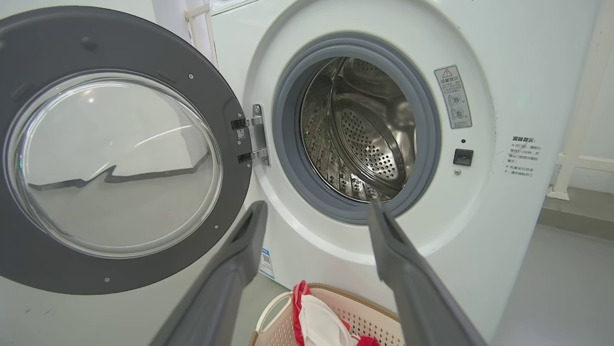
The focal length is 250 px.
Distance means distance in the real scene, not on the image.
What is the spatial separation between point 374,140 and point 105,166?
648 millimetres

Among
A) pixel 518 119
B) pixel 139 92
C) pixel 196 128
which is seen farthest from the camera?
pixel 196 128

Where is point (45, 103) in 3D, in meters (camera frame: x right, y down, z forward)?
(-0.347, -0.092, 0.317)

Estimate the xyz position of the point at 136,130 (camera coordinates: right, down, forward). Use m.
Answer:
(-0.261, -0.065, 0.381)

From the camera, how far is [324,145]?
0.715m

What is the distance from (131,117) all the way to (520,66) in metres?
0.506

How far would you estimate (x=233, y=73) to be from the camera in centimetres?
51.8

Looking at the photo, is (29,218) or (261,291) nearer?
(29,218)

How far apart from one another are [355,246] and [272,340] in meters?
0.241

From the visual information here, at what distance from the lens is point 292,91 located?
484mm

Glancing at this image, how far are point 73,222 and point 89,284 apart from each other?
0.408 ft

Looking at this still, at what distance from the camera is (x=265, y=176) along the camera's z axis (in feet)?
1.982

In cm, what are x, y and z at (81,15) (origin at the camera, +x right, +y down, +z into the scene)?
(-30.5, -21.2, 31.9)

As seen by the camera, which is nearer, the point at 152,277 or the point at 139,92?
the point at 139,92

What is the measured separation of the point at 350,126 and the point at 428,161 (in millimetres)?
413

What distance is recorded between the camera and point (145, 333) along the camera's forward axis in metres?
0.618

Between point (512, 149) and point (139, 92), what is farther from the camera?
point (139, 92)

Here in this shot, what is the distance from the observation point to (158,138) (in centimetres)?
40.1

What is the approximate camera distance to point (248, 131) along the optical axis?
20.72 inches

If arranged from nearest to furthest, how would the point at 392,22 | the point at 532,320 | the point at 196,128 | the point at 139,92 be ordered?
the point at 392,22
the point at 139,92
the point at 196,128
the point at 532,320

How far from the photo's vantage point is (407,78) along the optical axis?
1.116 feet

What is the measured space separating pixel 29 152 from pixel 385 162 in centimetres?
75.7

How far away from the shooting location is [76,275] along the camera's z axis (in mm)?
395
